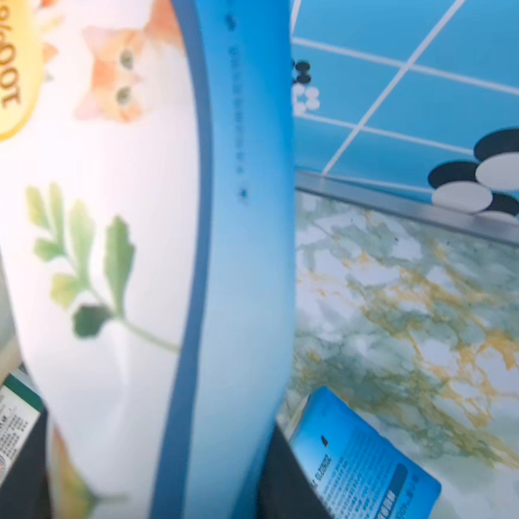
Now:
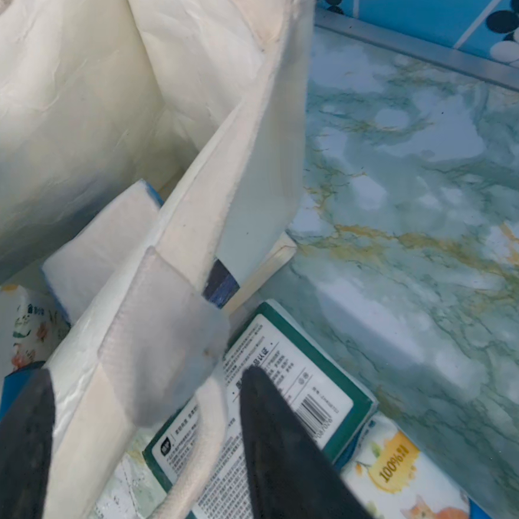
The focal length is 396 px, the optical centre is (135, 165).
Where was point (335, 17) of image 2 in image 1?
hidden
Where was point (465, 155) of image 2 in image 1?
hidden
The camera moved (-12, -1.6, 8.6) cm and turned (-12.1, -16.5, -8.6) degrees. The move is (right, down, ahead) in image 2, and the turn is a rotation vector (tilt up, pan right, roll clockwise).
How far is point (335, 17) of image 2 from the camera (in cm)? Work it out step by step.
Same point in image 1: hidden, so can't triangulate
Estimated depth ~ 45.3 cm
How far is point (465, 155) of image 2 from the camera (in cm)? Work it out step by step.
Same point in image 1: hidden, so can't triangulate
Estimated depth ~ 35.8 cm
